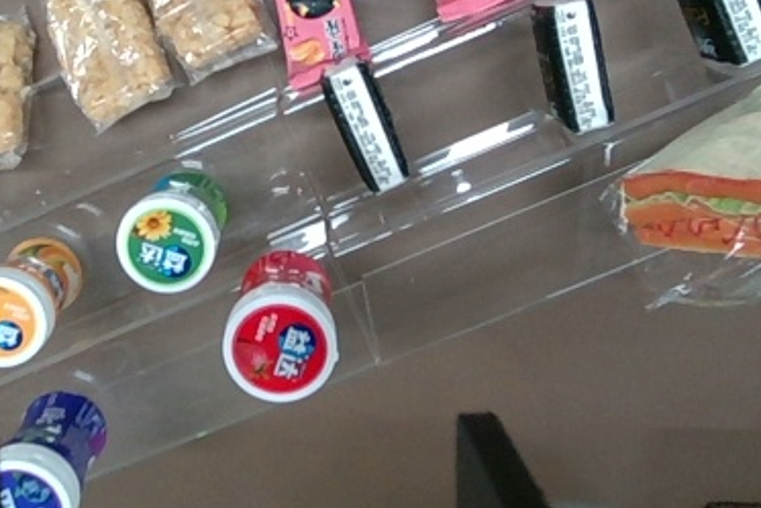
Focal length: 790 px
The lateral move that lines the hand up with the orange-lidded bottle seen at (11, 309) is 5.7 inches to the left.
For the fingertips to be even with the green gum seen at (170, 235), the arm must advance 10.8 inches.
The left/right displacement of the green gum seen at (170, 235) relative to the tool tip is 2.1 inches to the left.
The axial distance from the jaws to the orange-lidded bottle seen at (11, 309) is 10.9 inches.
